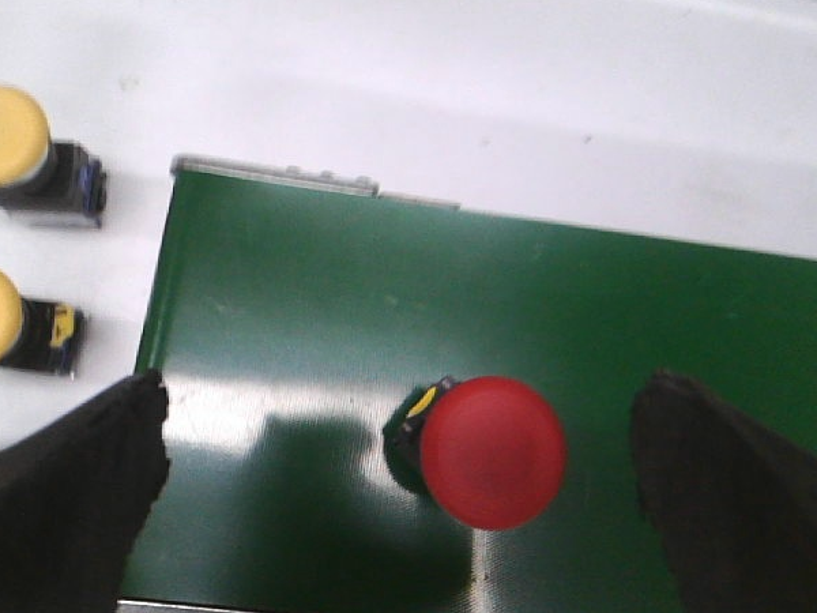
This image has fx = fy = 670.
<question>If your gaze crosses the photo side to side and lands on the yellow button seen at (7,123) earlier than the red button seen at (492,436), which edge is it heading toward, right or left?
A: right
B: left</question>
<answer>A</answer>
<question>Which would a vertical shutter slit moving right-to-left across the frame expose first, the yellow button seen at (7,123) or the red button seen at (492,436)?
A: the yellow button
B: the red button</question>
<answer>B</answer>
